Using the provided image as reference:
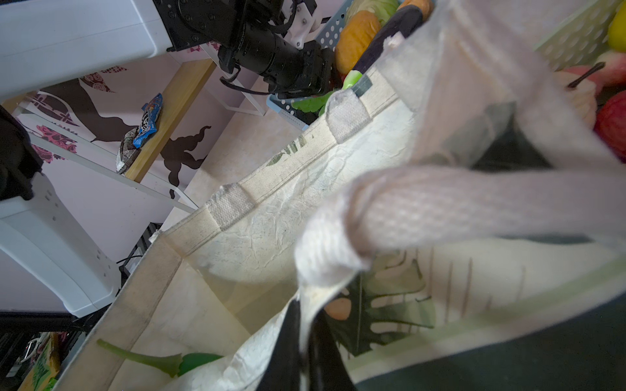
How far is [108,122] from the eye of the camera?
0.532m

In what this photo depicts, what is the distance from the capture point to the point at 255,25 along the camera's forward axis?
0.894 feet

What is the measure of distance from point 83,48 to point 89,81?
422mm

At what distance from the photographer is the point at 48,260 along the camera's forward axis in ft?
0.901

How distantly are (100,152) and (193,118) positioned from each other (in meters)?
0.235

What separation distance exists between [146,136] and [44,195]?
0.229m

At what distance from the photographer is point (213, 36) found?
245 mm

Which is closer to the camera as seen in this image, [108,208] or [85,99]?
[85,99]

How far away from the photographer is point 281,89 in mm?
351

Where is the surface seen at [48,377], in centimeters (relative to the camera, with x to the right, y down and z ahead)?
(-66.1, 46.7, 56.7)

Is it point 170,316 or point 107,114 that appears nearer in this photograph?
point 170,316

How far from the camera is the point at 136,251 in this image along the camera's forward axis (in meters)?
0.633

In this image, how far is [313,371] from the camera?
0.206ft

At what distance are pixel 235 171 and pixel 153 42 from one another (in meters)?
0.329

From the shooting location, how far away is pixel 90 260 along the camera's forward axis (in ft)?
1.007

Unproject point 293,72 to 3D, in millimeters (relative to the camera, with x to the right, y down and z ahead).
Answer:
(-15, -158, 329)

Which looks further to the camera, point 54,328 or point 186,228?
point 54,328
